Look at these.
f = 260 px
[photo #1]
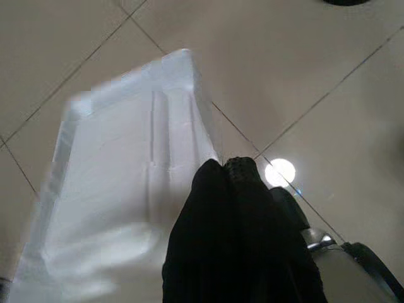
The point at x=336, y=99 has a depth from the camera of 24 inches.
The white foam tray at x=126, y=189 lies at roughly 5 inches from the camera.
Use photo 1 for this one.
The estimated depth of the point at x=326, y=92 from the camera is 24 inches.
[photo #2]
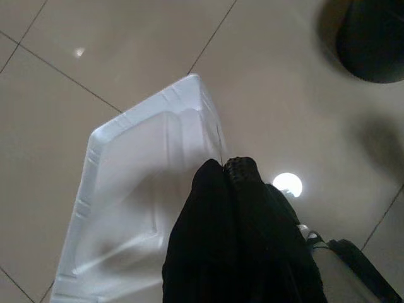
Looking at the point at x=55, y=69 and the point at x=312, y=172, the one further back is the point at x=55, y=69.
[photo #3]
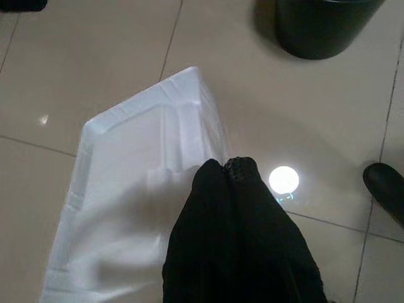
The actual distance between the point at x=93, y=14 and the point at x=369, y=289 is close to 42 inches.
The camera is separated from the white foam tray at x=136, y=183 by 5 inches.
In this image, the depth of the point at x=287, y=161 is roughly 24 inches.
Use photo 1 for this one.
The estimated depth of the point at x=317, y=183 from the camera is 23 inches.
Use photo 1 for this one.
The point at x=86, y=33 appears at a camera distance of 32 inches.
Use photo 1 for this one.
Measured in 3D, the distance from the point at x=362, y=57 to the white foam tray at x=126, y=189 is 27 inches.
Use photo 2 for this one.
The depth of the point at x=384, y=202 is 22 inches.
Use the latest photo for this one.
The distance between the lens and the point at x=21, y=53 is 34 inches.
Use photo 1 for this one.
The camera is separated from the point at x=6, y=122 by 34 inches.
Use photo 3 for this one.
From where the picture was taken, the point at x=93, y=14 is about 33 inches away.
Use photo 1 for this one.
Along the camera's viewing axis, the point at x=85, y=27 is 32 inches out.
